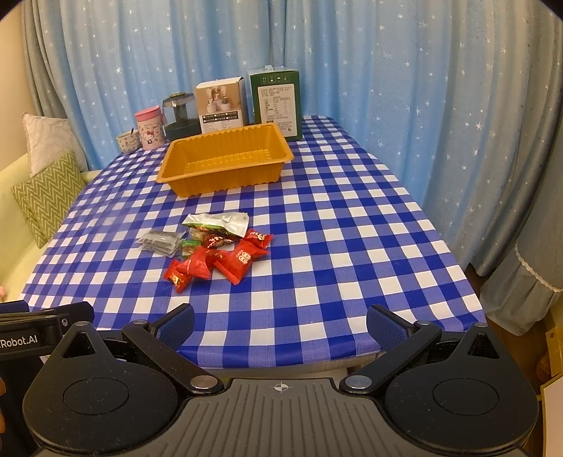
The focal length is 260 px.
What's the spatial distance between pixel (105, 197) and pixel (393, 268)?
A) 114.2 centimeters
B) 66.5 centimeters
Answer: B
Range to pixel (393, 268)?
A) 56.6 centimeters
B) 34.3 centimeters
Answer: B
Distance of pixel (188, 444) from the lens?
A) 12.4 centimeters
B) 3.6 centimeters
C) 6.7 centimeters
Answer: B
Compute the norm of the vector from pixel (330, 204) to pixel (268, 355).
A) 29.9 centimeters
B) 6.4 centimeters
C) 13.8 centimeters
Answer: A
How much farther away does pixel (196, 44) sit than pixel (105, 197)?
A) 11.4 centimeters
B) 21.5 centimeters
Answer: B
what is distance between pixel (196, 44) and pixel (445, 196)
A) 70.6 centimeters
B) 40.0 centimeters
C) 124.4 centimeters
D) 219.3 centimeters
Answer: C
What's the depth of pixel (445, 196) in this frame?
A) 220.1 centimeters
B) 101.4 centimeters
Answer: B
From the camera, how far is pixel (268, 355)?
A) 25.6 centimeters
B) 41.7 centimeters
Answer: A
